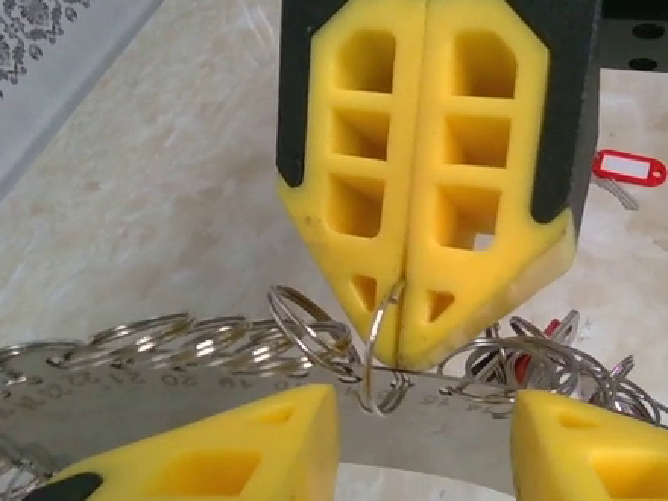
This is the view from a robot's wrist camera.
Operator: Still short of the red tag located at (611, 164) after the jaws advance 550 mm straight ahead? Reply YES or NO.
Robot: NO
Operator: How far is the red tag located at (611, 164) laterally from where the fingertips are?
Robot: right by 124 mm
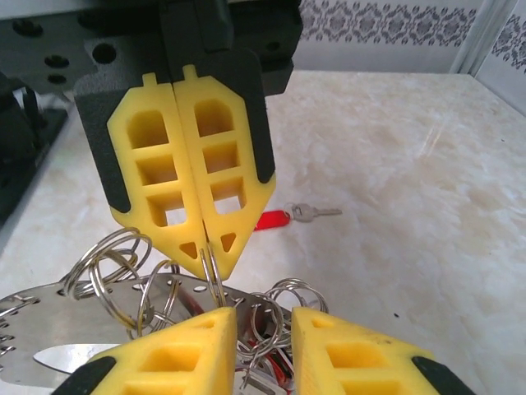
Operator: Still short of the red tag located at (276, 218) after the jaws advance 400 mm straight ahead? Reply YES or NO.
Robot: NO
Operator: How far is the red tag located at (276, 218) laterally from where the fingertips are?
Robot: right by 14 mm
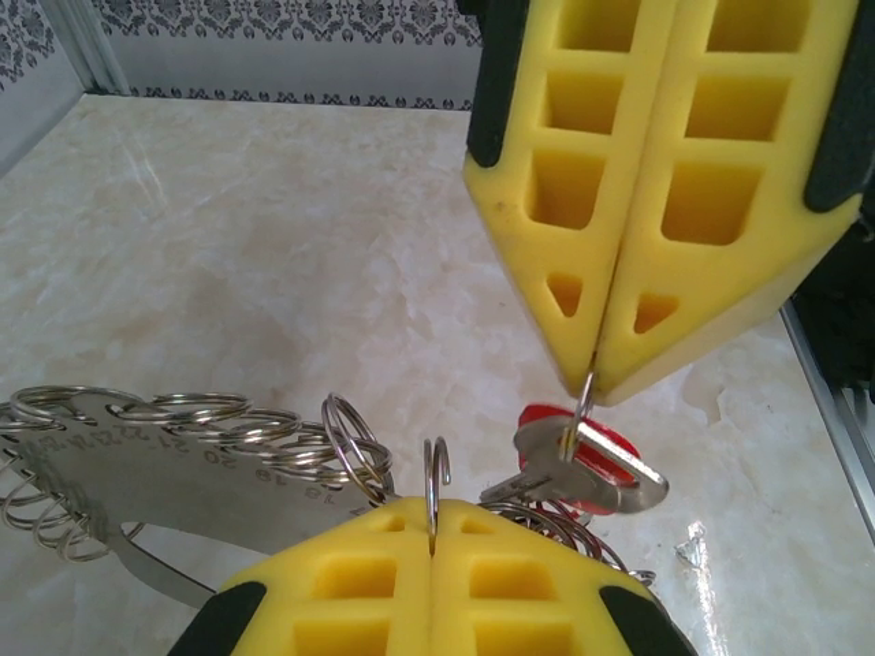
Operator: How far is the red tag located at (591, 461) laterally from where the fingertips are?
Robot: right by 31 mm
